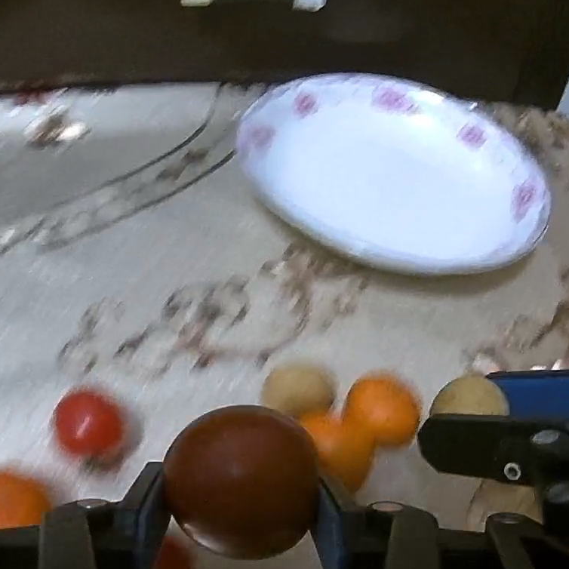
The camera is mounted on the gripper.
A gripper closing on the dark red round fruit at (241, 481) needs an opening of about 1.4 inches.
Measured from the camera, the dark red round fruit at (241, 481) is 4.7 inches away.
